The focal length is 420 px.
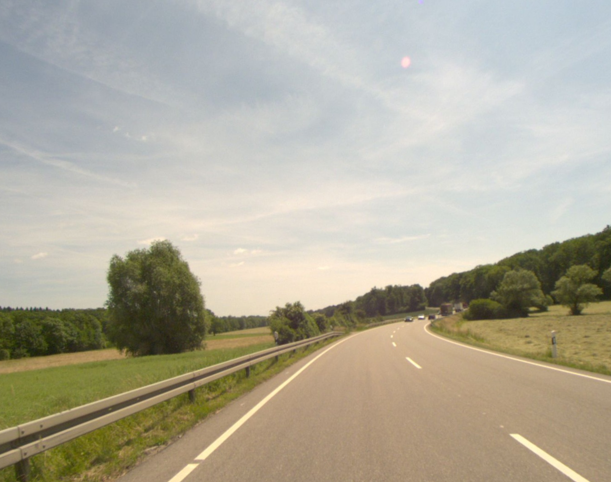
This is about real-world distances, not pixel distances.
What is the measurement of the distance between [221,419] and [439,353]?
14163 mm

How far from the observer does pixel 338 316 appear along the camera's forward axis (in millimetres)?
67530

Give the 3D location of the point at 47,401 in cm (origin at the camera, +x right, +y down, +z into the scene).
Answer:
(-1053, 656, 1705)

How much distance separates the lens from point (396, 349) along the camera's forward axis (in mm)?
22465

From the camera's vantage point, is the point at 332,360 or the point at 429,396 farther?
the point at 332,360

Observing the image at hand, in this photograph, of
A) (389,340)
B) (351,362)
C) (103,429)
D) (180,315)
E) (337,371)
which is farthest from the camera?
(180,315)

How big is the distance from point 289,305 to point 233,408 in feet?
111

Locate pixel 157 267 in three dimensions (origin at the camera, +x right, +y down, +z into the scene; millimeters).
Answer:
(-18791, 3696, 55760)

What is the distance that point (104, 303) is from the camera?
5417 centimetres

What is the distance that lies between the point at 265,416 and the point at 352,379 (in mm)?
4815

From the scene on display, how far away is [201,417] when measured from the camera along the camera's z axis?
6.89 m

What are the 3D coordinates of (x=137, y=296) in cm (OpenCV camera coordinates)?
(-2100, 717, 5409)

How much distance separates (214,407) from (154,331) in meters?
50.1

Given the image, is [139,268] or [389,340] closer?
[389,340]

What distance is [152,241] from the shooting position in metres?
57.7

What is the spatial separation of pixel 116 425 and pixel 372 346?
2107cm

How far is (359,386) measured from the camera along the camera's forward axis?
33.2 feet

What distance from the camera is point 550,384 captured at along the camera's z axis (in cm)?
930

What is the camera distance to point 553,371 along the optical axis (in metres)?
11.5

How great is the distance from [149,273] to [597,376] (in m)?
53.8

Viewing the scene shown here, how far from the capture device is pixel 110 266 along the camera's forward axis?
56.3 metres

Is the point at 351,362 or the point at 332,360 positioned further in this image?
the point at 332,360

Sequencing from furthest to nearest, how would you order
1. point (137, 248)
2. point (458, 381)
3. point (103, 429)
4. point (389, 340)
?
point (137, 248)
point (389, 340)
point (458, 381)
point (103, 429)
